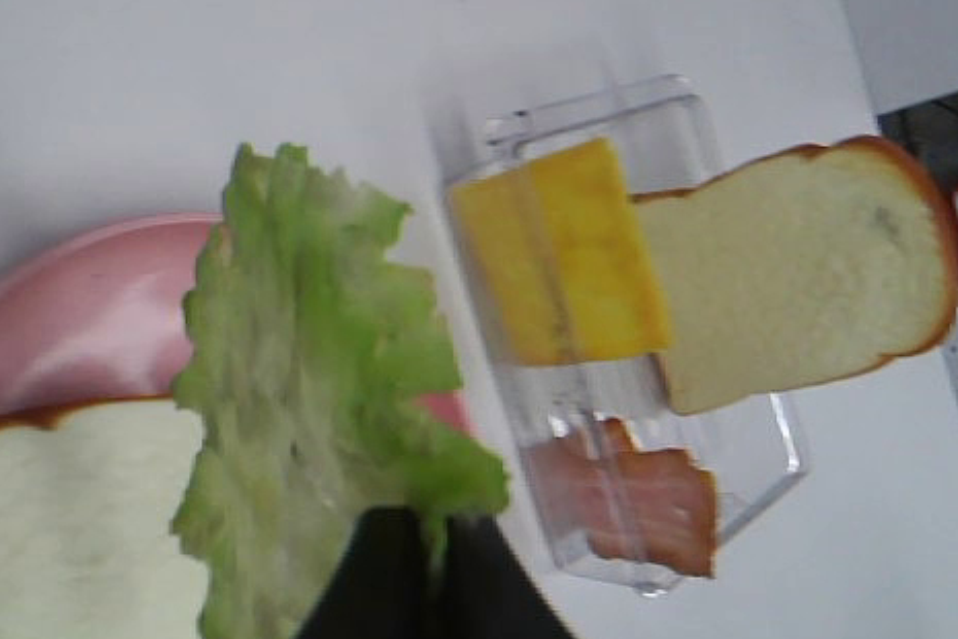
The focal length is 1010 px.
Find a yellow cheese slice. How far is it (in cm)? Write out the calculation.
Position in the image: (551, 227)
Opposite edges: (529, 163), (594, 359)
Apparent size = √((594 - 529)² + (359 - 163)²) = 206 px
Actual size ≈ 7.7 cm
Depth = focal length × actual size / apparent size = 1010 × 7.7 / 206 = 37.8 cm
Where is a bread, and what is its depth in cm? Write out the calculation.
Position in the image: (806, 264)
Opposite edges: (773, 155), (826, 380)
Apparent size = √((826 - 773)² + (380 - 155)²) = 231 px
Actual size ≈ 9.8 cm
Depth = focal length × actual size / apparent size = 1010 × 9.8 / 231 = 42.8 cm
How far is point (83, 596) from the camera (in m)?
0.274
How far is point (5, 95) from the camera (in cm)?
31.1
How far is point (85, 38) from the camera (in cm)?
33.1
